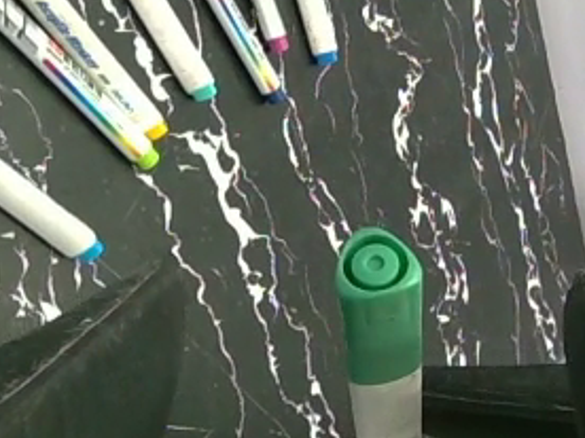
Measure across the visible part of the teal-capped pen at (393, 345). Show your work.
Physical size ~ 1.2 cm
Endpoints: (349, 348), (421, 344)
Size in the image = sqrt((421 - 349)**2 + (348 - 344)**2) = 72 px
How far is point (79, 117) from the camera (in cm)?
31.6
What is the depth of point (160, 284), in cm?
13.4
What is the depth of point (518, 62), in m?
0.657
